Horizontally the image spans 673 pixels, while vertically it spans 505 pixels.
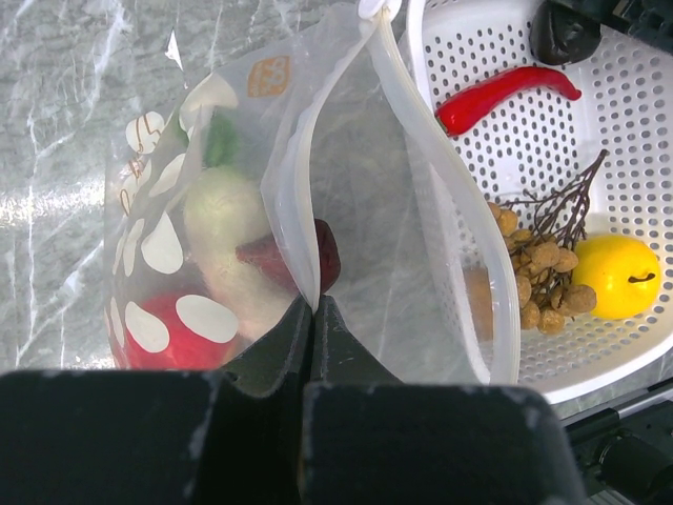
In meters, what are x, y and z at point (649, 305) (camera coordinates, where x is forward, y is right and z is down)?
(0.369, 0.285, 0.046)

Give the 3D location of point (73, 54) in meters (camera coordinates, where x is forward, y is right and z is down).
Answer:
(0.289, -0.186, -0.143)

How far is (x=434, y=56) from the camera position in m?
0.35

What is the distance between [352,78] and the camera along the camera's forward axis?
0.34 meters

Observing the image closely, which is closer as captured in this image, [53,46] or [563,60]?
[53,46]

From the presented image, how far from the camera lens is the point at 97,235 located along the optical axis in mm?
307

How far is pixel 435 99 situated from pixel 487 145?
66mm

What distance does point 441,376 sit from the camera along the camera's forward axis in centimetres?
40.2

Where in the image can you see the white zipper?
(421, 110)

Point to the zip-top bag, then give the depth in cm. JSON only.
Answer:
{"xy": [347, 189], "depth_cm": 35.4}

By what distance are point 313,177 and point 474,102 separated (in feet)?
0.48

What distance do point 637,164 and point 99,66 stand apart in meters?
0.46

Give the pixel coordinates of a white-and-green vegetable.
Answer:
(226, 210)

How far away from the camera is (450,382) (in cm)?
40.5

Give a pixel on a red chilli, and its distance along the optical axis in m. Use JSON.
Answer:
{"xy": [505, 95], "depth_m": 0.353}

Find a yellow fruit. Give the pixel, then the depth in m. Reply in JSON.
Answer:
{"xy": [620, 276], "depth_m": 0.356}

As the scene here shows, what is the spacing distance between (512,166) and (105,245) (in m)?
0.36

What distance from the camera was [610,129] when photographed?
0.39 metres

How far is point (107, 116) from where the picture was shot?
29.9 centimetres

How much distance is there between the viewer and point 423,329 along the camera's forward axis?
0.39m

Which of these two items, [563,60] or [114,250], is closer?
[114,250]

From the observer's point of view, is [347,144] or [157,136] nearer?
[157,136]
